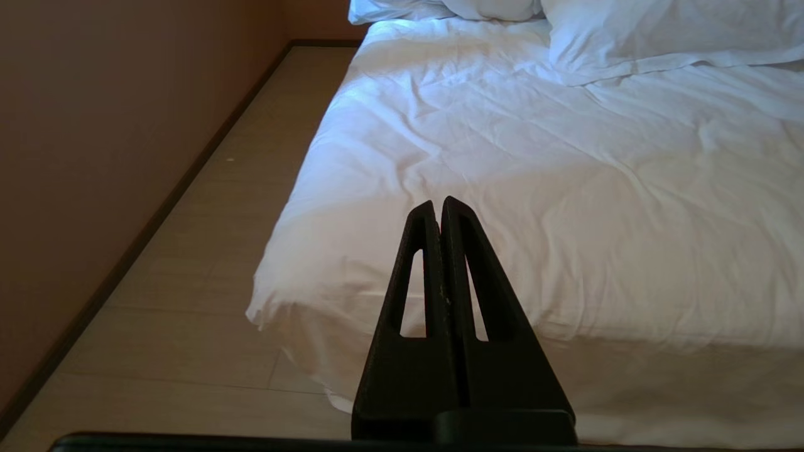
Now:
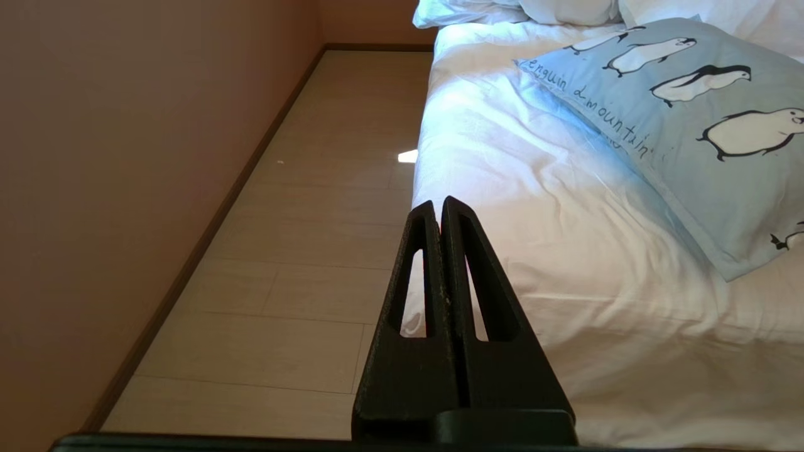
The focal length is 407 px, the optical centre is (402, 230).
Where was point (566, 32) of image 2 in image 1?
[488, 28]
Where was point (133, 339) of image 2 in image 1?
[56, 336]
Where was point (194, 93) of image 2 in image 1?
[127, 92]
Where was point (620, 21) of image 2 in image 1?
[544, 17]
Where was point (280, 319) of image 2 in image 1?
[208, 315]
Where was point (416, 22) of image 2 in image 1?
[350, 19]
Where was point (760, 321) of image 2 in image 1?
[582, 317]
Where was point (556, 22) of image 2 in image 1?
[481, 18]
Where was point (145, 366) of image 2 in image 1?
[69, 362]
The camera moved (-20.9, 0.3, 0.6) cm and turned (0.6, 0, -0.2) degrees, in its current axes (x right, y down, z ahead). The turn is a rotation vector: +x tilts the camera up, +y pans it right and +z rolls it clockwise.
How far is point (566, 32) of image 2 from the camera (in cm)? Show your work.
Match in image 1: (488, 28)
Lens distortion: small
Without the rotation = (488, 28) rotated by (-0.6, 0, 0.2) degrees = (488, 34)
Disparity in x = 488 - 566 = -78 px
Pixels from centre = 488 - 402 = 86 px
Depth = (focal length * move right - pixels from centre * move ahead) / disparity = (407 * (-20.9) - 86 * 0.6) / (-78) = (-8506.3 - 51.6) / (-78) = -8557.9 / (-78) = 109.7 cm
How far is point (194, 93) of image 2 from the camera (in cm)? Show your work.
Match in image 1: (127, 92)
Lens distortion: small
Without the rotation = (127, 92) rotated by (-0.6, 0, 0.2) degrees = (128, 96)
Disparity in x = 128 - 194 = -66 px
Pixels from centre = 128 - 402 = -274 px
Depth = (focal length * move right - pixels from centre * move ahead) / disparity = (407 * (-20.9) - (-274) * 0.6) / (-66) = (-8506.3 - (-164.4)) / (-66) = -8341.9 / (-66) = 126.4 cm
